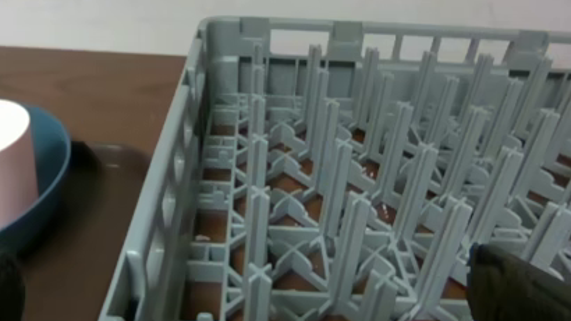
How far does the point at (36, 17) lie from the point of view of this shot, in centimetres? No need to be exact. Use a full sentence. Relative to the camera, the point at (36, 17) sits at a depth of 55 cm.
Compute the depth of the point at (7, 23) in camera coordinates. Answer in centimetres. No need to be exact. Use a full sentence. The point at (7, 23) has a depth from the camera of 56 cm.
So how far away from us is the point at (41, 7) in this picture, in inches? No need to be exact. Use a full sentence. Measured from the camera, the point at (41, 7) is 22 in away.
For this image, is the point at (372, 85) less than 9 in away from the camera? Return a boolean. False
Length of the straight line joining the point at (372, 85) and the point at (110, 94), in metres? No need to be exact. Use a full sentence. Between the point at (372, 85) and the point at (110, 94), the distance is 0.29 m.
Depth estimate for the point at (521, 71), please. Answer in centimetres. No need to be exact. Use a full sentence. From where the picture was taken, the point at (521, 71) is about 44 cm away.
